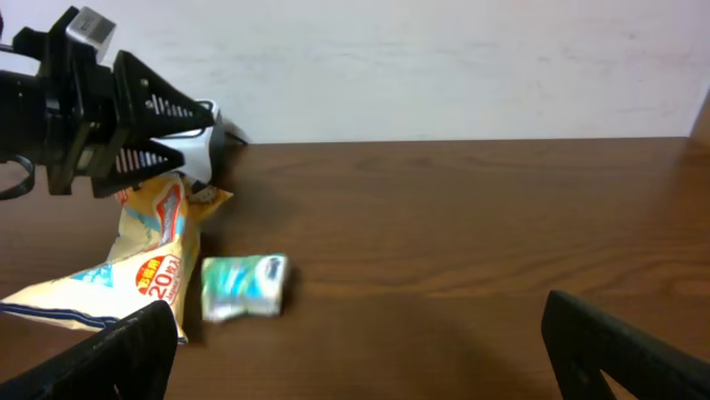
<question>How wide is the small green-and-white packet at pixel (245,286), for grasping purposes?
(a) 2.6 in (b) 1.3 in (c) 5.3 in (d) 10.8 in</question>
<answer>a</answer>
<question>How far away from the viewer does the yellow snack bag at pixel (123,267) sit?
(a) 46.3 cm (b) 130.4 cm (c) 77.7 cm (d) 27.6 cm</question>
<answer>d</answer>
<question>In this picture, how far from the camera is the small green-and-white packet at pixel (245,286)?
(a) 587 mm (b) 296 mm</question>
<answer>b</answer>
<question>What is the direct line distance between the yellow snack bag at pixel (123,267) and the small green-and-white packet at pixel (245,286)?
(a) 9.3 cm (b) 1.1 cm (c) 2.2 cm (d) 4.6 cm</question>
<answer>a</answer>
